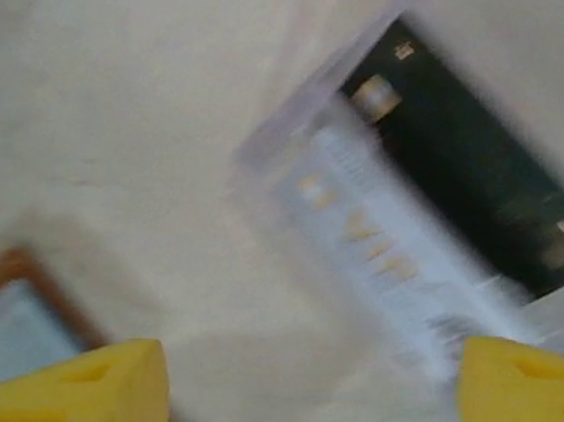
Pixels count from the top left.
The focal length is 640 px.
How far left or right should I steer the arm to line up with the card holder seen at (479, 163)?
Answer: right by 47 mm
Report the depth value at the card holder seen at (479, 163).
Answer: 174 mm
